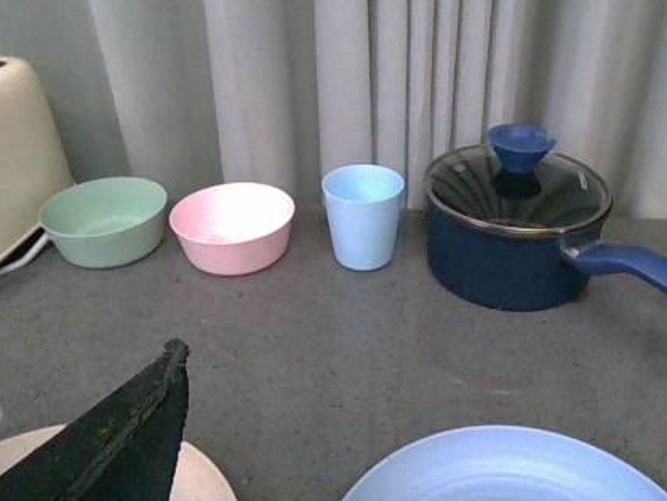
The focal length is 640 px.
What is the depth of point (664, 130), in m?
0.65
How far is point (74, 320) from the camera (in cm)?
53.1
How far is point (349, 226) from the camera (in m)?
0.57
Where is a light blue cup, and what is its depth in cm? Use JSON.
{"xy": [363, 236], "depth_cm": 57.4}
